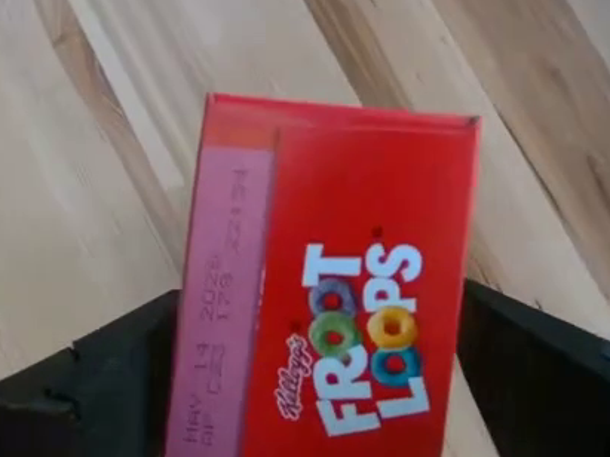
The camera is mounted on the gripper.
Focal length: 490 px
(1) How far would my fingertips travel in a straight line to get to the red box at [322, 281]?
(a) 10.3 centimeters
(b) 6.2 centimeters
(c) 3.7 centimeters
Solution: c
